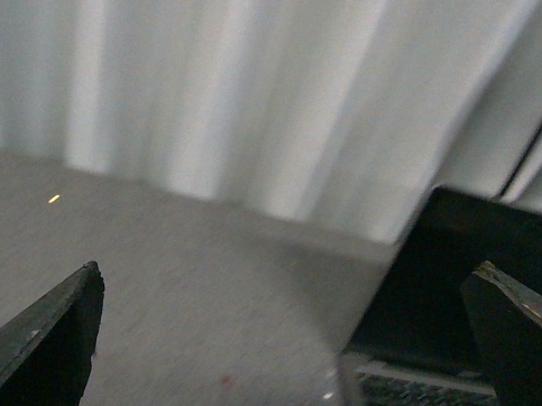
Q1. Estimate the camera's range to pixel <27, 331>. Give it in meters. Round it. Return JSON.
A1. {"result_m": 0.07}

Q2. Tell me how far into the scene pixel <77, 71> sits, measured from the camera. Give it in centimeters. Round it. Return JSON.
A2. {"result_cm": 53}

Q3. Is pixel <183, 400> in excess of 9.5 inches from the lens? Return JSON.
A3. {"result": true}

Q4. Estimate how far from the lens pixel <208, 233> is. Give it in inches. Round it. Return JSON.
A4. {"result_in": 24}

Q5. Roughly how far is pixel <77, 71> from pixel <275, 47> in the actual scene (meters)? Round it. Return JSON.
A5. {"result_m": 0.25}

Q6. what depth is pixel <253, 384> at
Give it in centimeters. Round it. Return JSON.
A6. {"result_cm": 42}

